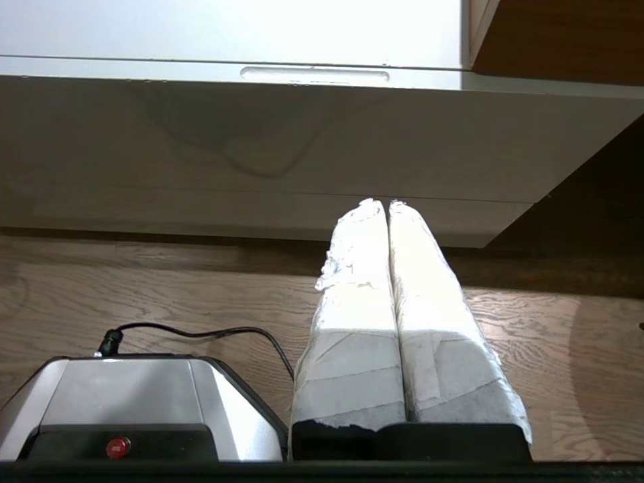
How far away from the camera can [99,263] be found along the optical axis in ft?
3.17

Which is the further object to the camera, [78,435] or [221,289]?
[221,289]

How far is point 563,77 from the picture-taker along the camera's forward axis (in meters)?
0.34

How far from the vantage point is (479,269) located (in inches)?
35.24

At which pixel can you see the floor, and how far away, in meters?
[118, 296], 0.943 meters

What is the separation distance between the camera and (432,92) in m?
0.35

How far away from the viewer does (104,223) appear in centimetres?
82.7

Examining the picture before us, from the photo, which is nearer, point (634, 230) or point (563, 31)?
point (563, 31)

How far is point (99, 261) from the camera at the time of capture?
0.97 meters

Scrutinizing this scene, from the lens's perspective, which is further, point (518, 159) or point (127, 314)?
point (127, 314)

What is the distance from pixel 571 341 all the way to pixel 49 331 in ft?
3.54

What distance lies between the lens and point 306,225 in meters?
0.75

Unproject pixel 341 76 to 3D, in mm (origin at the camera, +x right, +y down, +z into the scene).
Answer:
(17, -137, 358)

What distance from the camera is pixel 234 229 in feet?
2.65

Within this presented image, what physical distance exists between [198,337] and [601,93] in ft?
2.66

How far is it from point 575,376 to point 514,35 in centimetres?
77.4

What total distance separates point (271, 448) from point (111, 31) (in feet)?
1.78

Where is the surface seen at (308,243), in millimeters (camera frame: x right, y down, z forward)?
(-26, 4, 943)
